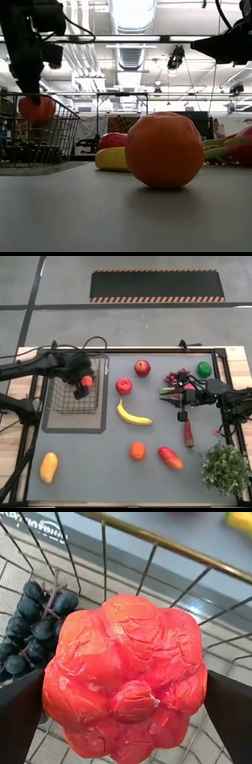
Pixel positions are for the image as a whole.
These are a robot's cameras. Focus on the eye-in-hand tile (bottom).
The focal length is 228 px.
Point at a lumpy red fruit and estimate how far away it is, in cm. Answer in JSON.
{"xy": [127, 676], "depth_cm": 8.5}
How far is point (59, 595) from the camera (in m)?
0.20
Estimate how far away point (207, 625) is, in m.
0.23
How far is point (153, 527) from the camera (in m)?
0.23
